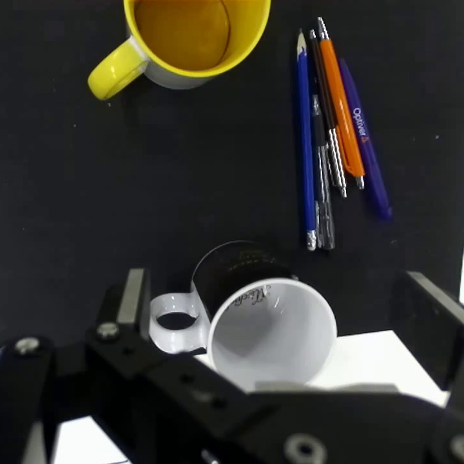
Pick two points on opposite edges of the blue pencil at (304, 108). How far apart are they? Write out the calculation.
Physical span ≈ 17.8 cm
Edge pixels: (301, 30), (311, 250)
Span in the image = √((311 - 301)² + (250 - 30)²) = 220 px
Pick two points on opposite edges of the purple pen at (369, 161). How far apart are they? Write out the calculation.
Physical span ≈ 14.0 cm
Edge pixels: (339, 59), (386, 219)
Span in the image = √((386 - 339)² + (219 - 59)²) = 167 px
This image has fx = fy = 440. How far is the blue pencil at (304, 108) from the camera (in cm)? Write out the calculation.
Depth = focal length · physical span / span in the image = 440 · 17.8 / 220 = 35.6 cm
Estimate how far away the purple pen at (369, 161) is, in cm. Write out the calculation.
Depth = focal length · physical span / span in the image = 440 · 14.0 / 167 = 36.9 cm
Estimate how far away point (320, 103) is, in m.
0.36
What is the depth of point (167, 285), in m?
0.38
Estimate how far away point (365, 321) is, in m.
0.41
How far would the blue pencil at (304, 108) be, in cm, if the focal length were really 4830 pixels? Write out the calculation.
Depth = focal length · physical span / span in the image = 4830 · 17.8 / 220 = 390.8 cm
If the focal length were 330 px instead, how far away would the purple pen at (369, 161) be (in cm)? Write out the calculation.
Depth = focal length · physical span / span in the image = 330 · 14.0 / 167 = 27.7 cm
